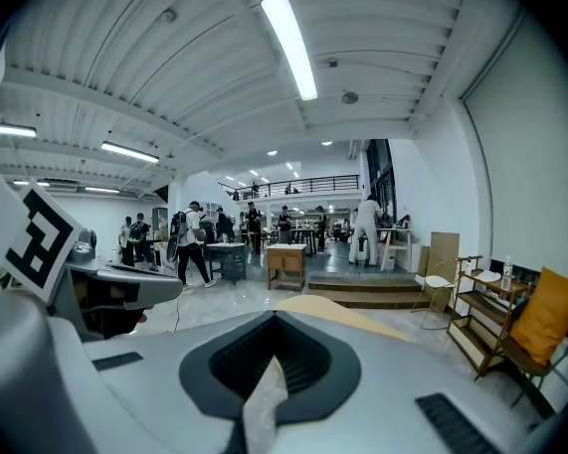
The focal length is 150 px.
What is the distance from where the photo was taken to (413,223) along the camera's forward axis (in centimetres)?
249.7

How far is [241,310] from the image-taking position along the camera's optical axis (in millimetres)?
1784

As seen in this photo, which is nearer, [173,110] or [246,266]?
[173,110]

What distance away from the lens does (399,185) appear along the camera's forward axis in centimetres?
307.2

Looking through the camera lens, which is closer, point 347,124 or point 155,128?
point 155,128

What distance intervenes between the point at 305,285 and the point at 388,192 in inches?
172.34

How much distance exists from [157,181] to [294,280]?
518.6 centimetres

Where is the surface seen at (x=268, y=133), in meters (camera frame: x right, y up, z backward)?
(-0.287, 1.812, -2.670)

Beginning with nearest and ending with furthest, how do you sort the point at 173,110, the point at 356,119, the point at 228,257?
the point at 173,110 → the point at 356,119 → the point at 228,257

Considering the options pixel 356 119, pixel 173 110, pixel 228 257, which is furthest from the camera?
pixel 228 257

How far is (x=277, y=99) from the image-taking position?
1.814 m

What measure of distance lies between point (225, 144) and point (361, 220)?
10.713ft

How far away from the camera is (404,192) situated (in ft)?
9.321

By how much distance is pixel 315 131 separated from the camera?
98.58 inches

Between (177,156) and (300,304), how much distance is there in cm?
401.9

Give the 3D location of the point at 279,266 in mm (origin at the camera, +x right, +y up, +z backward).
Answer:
(-78, -651, -2413)

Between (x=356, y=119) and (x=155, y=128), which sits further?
(x=356, y=119)

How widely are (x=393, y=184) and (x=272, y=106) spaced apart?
418.1 cm

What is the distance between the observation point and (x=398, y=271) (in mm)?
2322

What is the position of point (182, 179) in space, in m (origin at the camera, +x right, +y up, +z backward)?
(-2.768, 1.351, -3.575)

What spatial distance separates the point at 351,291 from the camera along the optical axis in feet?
6.834

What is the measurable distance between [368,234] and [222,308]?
292.8 centimetres

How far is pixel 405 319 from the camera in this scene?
1.346 metres
